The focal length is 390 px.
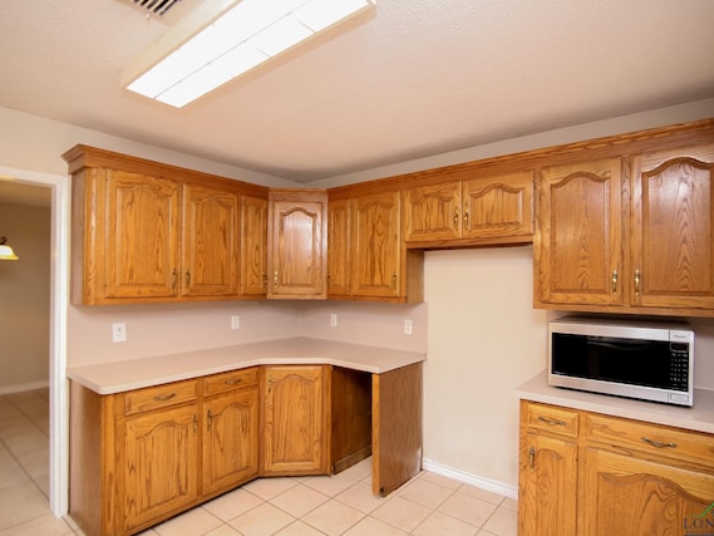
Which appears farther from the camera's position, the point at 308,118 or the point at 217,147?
the point at 217,147

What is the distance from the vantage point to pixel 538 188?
85.6 inches

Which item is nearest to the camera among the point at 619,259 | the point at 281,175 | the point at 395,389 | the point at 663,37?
the point at 663,37

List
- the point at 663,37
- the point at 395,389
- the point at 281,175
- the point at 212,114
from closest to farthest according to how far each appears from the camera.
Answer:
1. the point at 663,37
2. the point at 212,114
3. the point at 395,389
4. the point at 281,175

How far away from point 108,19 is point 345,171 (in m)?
2.18

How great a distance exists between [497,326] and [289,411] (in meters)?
1.58

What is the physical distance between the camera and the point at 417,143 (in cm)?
272

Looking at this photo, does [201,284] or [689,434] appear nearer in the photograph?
[689,434]

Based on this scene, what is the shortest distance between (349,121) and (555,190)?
1.23m

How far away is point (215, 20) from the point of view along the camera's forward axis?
1205 millimetres

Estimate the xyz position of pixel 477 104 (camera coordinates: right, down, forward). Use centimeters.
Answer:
(65, -87, 209)

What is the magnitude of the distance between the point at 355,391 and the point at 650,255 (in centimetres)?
213

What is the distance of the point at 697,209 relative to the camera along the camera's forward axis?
1725mm

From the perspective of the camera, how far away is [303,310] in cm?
389

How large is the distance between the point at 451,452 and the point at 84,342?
2.58m

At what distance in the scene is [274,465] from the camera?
282 centimetres

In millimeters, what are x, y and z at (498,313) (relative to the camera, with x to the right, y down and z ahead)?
(968, 308, 2653)

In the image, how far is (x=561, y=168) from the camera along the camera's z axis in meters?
2.09

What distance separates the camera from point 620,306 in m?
1.91

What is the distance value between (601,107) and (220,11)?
1.96 metres

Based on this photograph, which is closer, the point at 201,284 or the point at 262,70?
the point at 262,70

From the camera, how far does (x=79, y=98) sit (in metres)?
2.12

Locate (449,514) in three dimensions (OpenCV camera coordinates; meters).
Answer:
(0.58, 1.52, 2.42)
